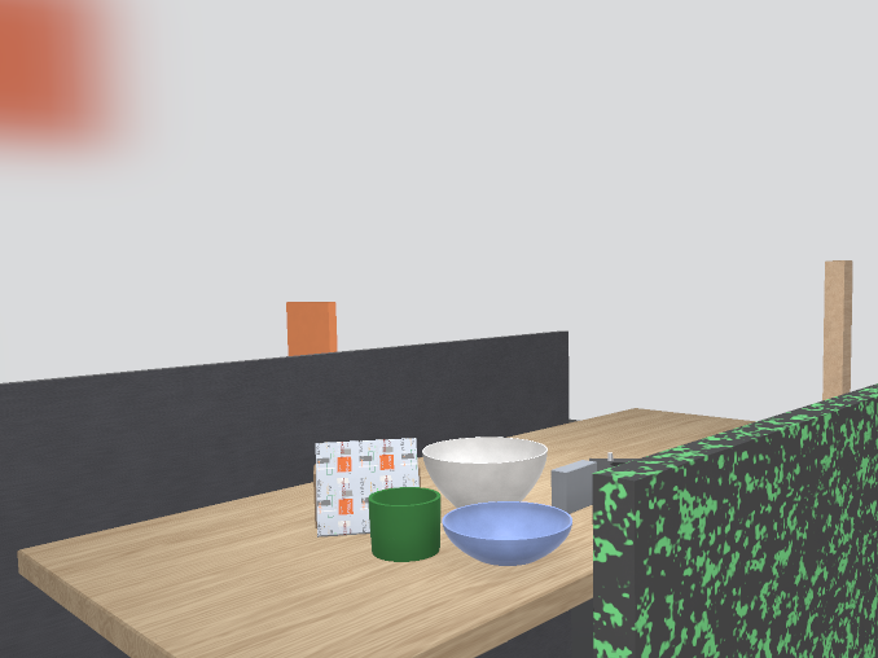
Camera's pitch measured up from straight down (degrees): 87
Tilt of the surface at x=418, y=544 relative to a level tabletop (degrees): 87
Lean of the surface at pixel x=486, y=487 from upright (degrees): 27
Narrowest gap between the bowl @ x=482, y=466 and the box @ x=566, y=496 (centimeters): 1.0
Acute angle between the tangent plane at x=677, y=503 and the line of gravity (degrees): 0
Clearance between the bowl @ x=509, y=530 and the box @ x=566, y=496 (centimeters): 9.2
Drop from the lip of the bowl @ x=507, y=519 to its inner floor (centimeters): 3.4
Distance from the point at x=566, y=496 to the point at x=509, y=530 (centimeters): 12.0
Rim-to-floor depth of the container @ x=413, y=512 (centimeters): 6.0
